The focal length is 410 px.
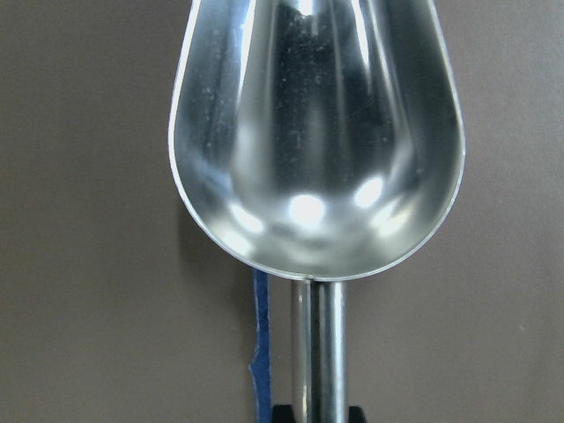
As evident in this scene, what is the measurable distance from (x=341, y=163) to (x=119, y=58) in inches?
4.16

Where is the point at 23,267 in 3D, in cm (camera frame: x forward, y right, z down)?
(17.5, -11.2, 2.5)

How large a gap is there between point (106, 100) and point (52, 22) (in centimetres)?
3.9

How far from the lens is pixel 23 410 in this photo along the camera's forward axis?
0.18 metres

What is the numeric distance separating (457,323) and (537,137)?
0.301 ft

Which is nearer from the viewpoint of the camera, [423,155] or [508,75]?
[423,155]

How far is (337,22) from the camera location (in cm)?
14.6

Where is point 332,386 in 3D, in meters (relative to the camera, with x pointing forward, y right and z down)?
(0.123, 0.015, 0.053)

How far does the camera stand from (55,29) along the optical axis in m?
0.17

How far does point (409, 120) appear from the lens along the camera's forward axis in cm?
14.5

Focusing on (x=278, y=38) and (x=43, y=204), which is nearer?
(x=278, y=38)

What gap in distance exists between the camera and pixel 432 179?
0.14 metres

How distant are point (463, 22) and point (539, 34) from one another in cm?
3.6

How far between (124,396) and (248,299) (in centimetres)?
7.0

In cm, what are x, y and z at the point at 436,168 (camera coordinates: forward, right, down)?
(14.3, 5.4, -1.5)

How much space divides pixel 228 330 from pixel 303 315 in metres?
0.06

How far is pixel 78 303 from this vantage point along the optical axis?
0.18 metres

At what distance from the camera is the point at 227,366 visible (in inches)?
7.17

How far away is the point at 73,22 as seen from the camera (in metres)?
0.17

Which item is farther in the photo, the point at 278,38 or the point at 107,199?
the point at 107,199

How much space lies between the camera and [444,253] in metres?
0.18
